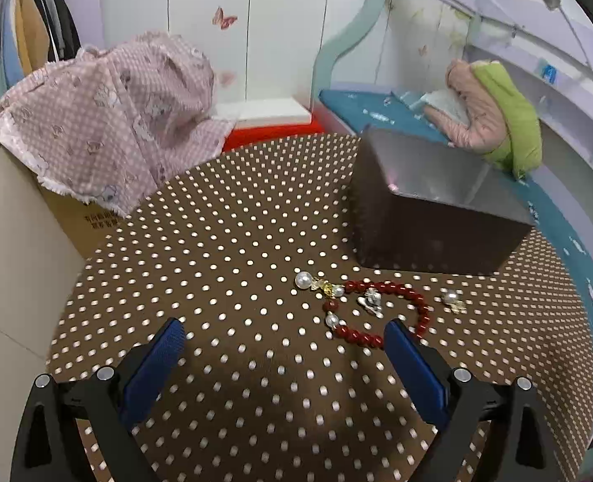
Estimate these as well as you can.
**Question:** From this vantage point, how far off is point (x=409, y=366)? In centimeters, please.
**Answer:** About 8.3 cm.

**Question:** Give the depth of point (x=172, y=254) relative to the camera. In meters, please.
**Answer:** About 0.171 m.

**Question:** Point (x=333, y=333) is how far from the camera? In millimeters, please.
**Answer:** About 145 mm.

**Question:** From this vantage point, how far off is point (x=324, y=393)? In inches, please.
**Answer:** About 4.8 in.

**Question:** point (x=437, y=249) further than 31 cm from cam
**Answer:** Nope.

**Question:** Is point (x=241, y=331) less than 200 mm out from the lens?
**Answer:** Yep.

